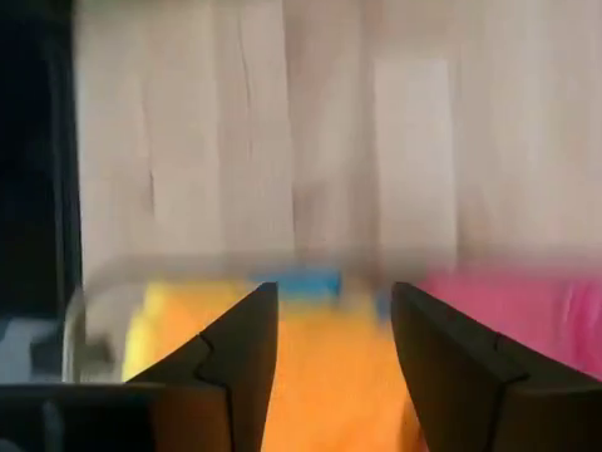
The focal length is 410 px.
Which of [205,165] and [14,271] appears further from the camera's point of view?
[14,271]

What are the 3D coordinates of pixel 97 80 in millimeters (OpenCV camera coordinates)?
(-136, -97, 273)

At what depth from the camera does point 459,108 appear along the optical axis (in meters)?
0.223

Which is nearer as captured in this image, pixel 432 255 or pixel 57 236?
pixel 432 255

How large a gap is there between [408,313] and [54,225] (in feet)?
0.888

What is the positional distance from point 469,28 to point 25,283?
328 millimetres

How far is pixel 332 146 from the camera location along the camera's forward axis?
9.37 inches

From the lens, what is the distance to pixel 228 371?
0.062 m

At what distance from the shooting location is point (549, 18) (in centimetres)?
21.3

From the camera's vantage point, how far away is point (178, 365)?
0.063 meters

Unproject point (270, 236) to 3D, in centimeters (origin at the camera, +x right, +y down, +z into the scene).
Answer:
(-1.8, 0.7, 24.7)

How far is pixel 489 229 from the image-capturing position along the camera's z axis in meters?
0.219

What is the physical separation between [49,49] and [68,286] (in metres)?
0.163

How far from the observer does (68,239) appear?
0.278 metres

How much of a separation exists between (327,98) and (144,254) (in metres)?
0.152

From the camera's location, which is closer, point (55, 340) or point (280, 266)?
point (280, 266)

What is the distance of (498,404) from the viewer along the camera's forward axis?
0.196 feet
